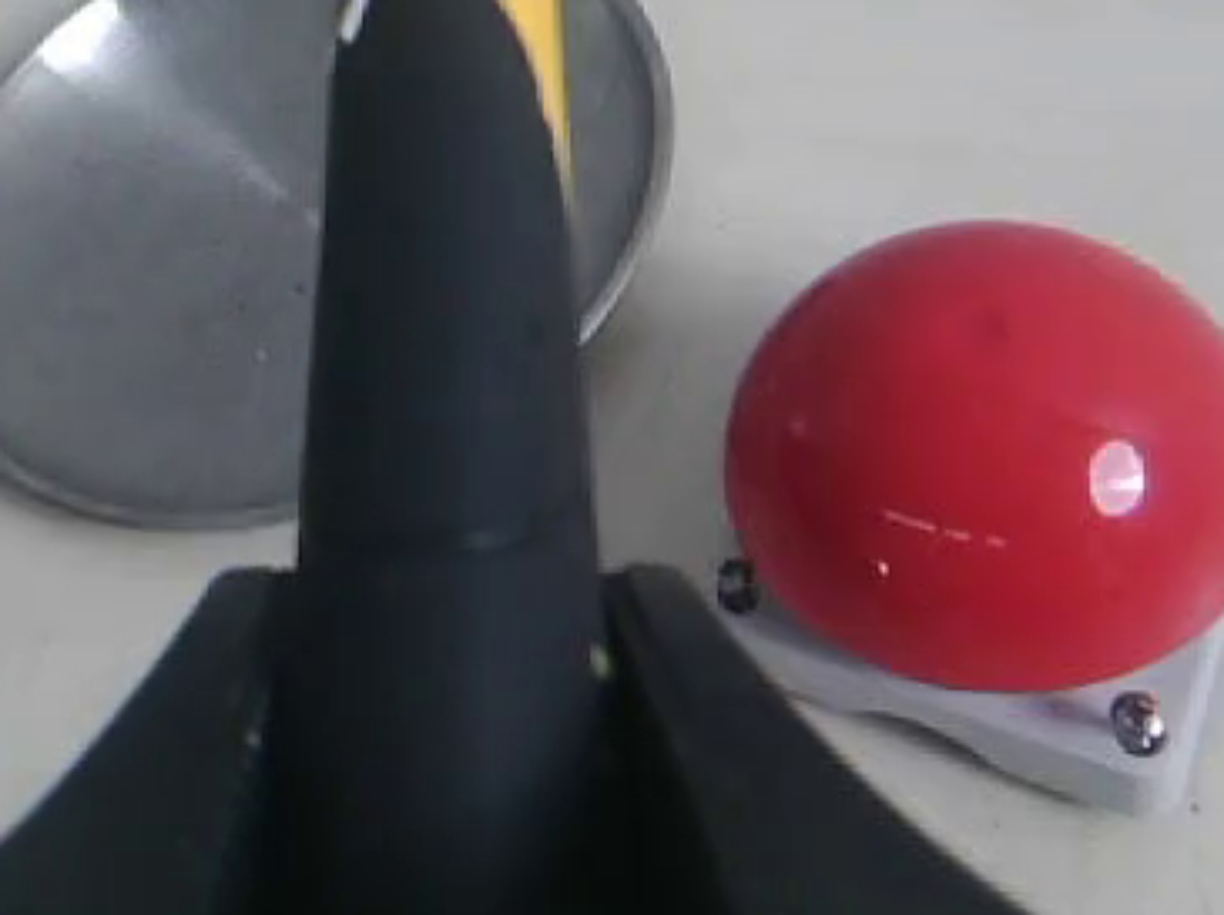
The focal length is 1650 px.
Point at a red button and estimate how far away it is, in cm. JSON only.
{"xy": [1000, 457], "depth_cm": 26.4}
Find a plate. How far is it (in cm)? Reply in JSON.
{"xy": [152, 256], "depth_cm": 43.2}
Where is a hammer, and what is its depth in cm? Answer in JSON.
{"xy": [444, 155], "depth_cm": 10.8}
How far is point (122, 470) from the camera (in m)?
0.386
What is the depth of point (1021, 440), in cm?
26.3
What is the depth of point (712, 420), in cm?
36.1
